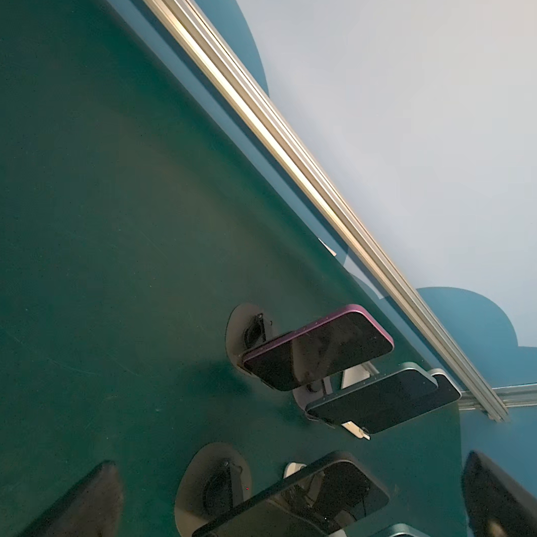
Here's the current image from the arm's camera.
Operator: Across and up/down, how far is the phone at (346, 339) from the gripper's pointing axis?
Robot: Right by 5.4 centimetres, then down by 9.9 centimetres.
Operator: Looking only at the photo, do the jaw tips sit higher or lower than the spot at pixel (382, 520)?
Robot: Higher.
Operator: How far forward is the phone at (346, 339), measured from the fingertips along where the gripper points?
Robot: 19.2 centimetres.
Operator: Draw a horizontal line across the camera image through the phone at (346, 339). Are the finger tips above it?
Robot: No.
